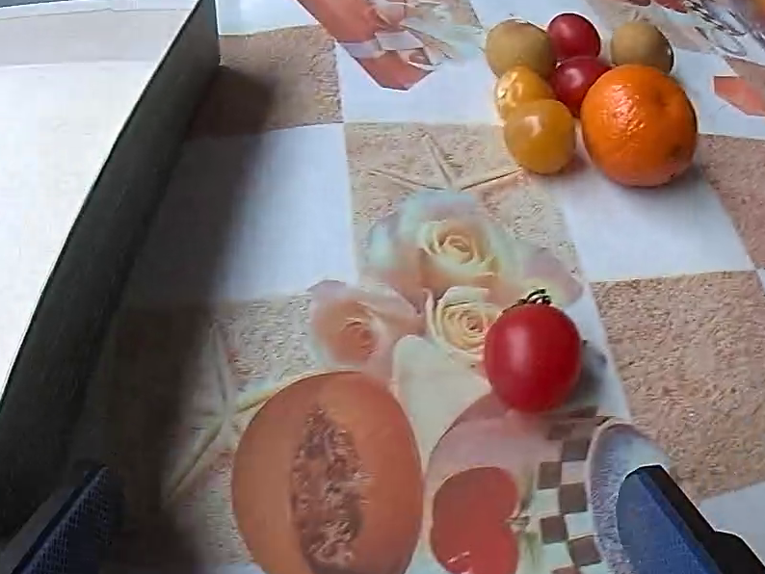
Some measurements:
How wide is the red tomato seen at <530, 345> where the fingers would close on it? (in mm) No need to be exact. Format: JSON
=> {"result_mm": 22}
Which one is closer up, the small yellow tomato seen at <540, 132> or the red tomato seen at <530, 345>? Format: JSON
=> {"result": "red tomato"}
